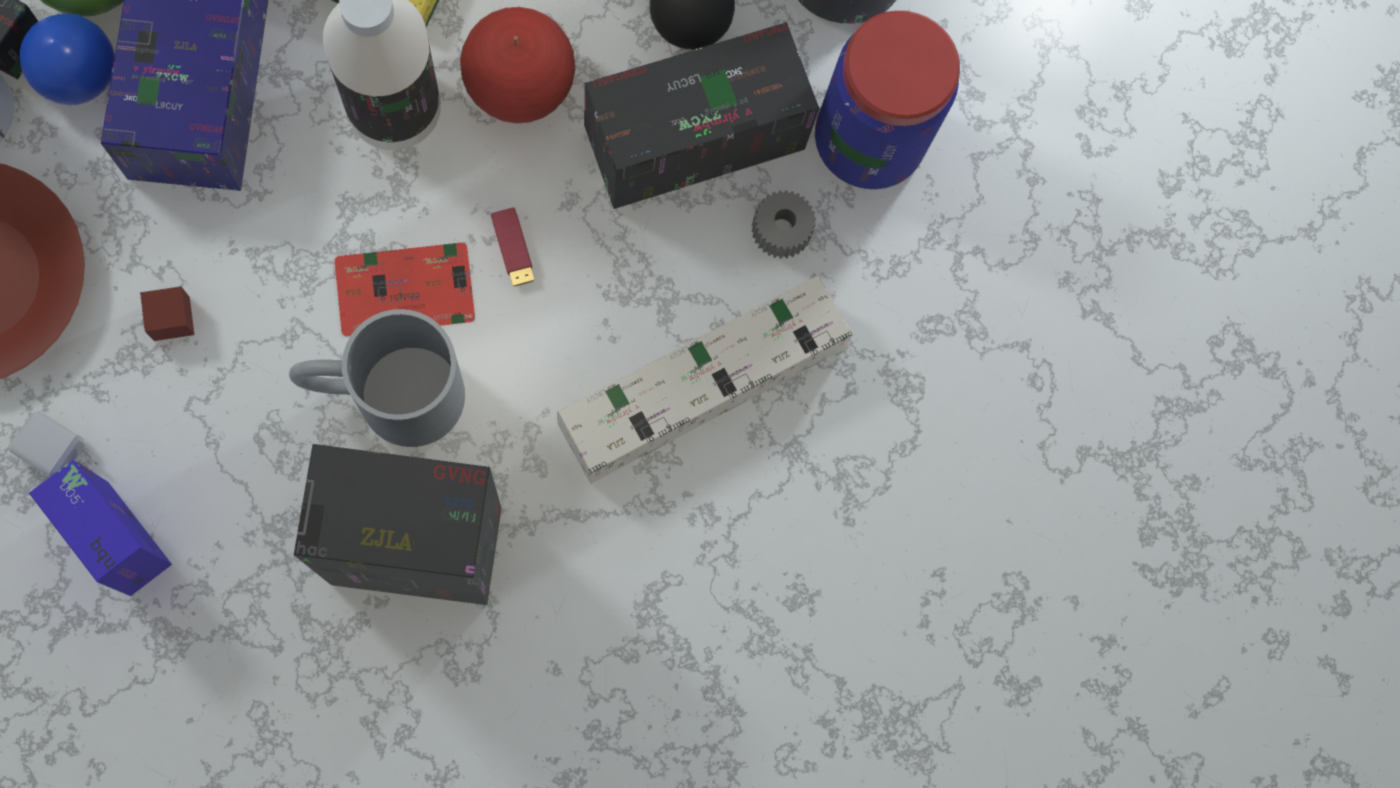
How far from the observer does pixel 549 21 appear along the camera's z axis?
115.2 centimetres

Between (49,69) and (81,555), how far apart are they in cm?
31.4

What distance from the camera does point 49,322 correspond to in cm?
113.2

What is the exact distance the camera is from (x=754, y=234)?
118.2 centimetres

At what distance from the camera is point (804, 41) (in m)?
1.222

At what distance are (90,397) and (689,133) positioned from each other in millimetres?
413

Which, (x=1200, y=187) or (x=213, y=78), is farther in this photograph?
(x=1200, y=187)

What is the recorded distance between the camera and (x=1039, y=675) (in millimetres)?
1141

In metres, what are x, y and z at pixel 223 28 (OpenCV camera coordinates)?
(-0.297, -0.228, 1.123)

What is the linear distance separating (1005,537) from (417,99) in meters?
0.465

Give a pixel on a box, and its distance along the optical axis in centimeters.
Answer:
(699,115), 112.4 centimeters

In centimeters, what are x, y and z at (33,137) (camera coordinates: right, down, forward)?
(-43.4, -16.7, 117.2)

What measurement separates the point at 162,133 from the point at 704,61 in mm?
337

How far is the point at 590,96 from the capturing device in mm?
1122

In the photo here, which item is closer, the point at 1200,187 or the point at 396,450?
the point at 396,450

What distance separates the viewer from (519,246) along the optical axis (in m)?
1.168

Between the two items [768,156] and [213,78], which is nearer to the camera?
[213,78]

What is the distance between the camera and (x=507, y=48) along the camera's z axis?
3.720ft

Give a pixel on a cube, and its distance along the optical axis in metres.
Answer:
[167,313], 1.127 metres
